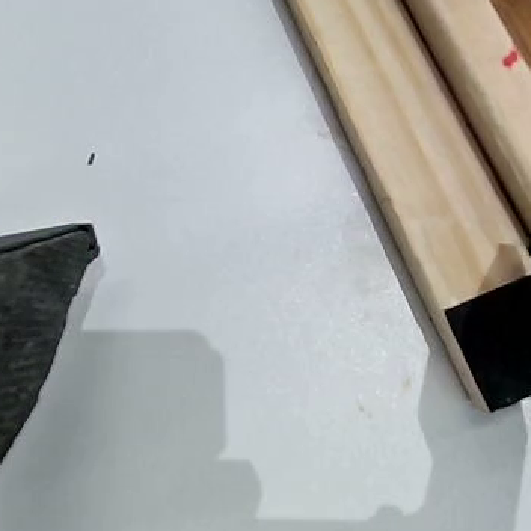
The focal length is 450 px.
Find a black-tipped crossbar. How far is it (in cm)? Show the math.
Location: (414, 156)
Endpoints: (359, 165), (459, 116)
Span in the image = √((459 − 359)² + (165 − 116)²) = 111 px
Real span ≈ 2.7 cm
Distance = focal length × real span ÷ span in the image = 450 × 2.7 ÷ 111 = 10.9 cm
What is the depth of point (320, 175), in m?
0.116
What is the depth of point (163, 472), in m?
0.096
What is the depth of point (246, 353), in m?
0.104
